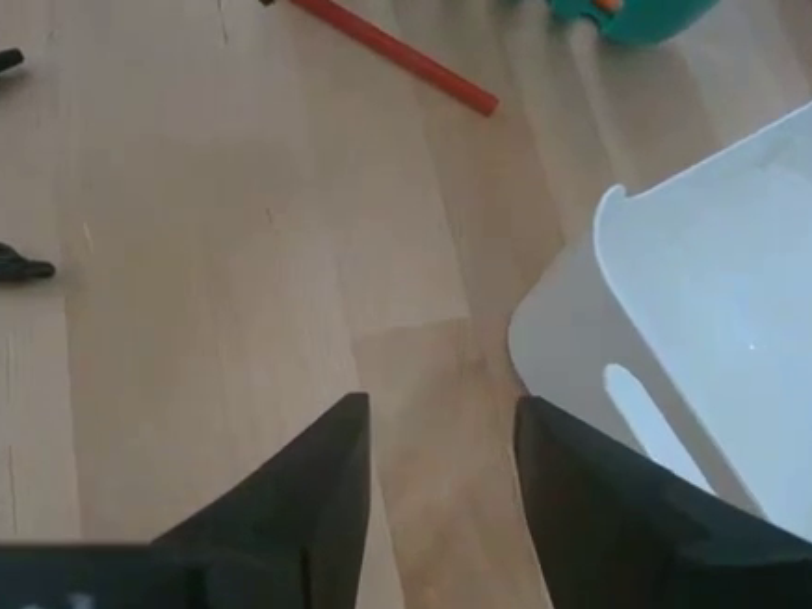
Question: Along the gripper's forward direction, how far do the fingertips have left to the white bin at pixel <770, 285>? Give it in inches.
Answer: 6.0 inches.

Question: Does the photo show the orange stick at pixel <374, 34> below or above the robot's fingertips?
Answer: Above.

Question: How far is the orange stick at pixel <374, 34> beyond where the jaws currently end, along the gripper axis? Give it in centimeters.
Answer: 18.8 centimeters.

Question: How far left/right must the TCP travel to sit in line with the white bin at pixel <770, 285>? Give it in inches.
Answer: 6.0 inches to the right.

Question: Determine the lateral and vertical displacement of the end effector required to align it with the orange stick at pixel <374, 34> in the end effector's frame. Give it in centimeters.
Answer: 1.7 centimeters to the left and 8.5 centimeters up.

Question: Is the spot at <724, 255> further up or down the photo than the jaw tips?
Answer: Up.

